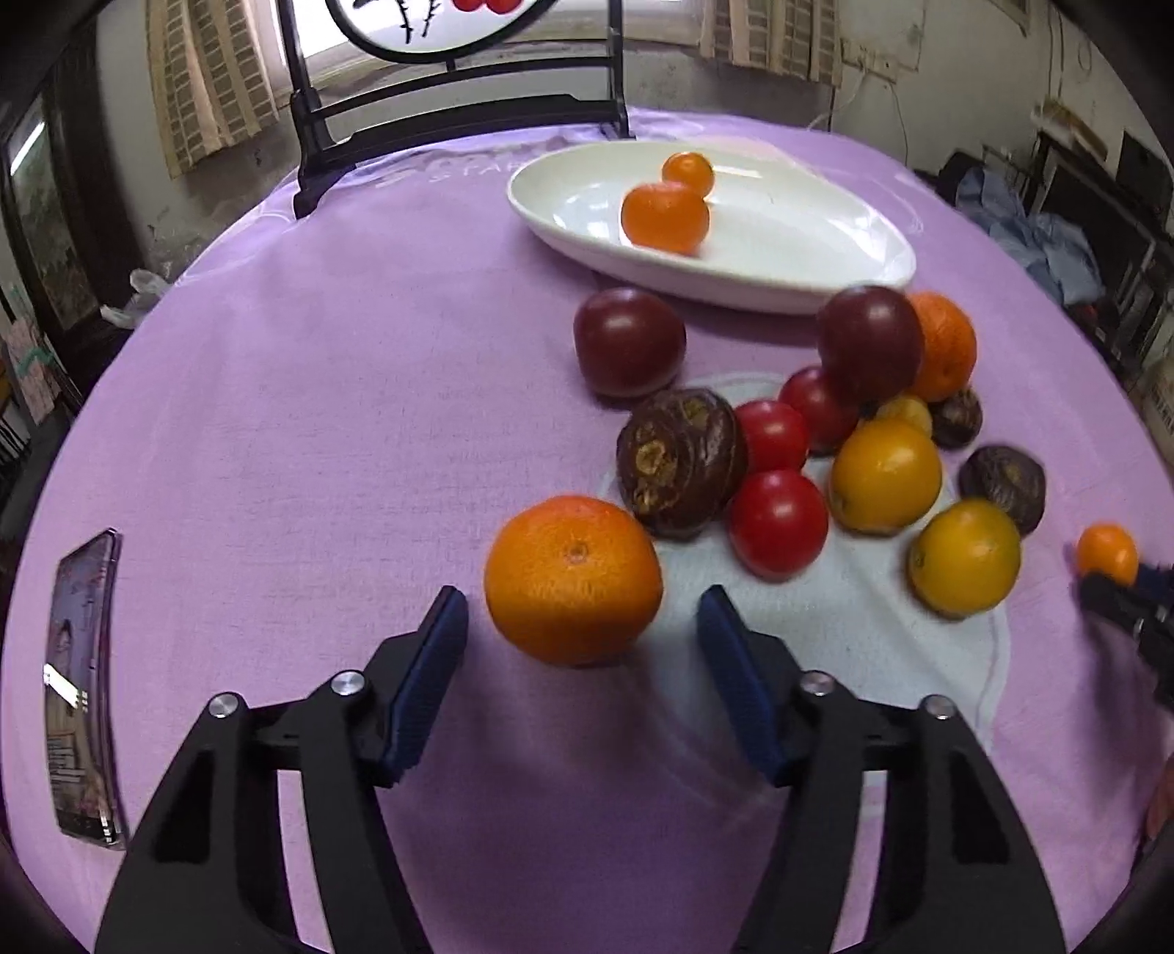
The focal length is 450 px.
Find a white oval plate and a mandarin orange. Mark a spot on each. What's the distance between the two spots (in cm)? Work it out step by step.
White oval plate: at (734, 282), depth: about 15.6 cm
Mandarin orange: at (573, 579), depth: about 9.6 cm
Difference across the image: about 11.6 cm
Depth difference = 15.6 - 9.6 = 6.0 cm
Straight-line distance = sqrt(difference across the image^2 + depth difference^2) = sqrt(11.6^2 + 6.0^2) = 13.1 cm
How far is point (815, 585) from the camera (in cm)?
12.2
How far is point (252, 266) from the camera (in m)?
0.26
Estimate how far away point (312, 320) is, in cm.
20.9
